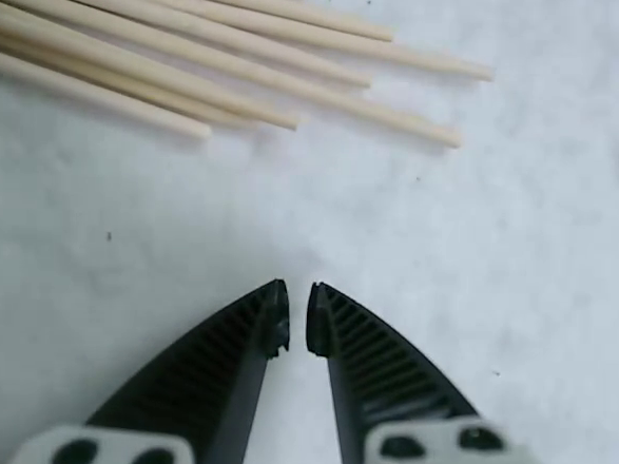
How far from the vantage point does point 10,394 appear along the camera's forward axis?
135 mm

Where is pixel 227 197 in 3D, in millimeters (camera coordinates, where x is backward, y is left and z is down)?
(-149, 26, -11)

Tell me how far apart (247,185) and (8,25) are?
83 mm

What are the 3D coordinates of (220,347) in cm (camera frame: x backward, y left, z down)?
(-10.6, 2.0, 2.5)

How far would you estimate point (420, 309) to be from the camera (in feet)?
0.505

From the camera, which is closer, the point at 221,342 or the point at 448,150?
the point at 221,342

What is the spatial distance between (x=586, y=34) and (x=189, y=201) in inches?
5.94

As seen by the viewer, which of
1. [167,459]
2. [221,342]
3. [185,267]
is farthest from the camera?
[185,267]

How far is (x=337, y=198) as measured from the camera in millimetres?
154

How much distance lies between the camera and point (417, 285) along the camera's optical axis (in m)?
0.155

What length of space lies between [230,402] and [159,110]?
9.4 cm

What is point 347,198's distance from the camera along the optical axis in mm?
154

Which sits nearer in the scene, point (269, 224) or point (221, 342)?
point (221, 342)

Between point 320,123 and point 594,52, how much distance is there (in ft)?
0.340

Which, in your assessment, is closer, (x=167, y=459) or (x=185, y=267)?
(x=167, y=459)

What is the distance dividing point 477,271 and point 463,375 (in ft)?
0.112

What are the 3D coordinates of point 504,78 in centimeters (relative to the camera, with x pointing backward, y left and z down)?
(-16.4, -6.8, -5.3)

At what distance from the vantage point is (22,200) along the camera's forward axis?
0.141 metres

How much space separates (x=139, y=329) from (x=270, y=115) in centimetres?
7.6

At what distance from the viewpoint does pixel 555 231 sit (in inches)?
6.43

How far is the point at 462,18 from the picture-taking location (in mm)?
162

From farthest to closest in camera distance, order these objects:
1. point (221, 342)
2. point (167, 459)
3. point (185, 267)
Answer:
point (185, 267)
point (221, 342)
point (167, 459)

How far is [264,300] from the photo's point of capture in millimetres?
126
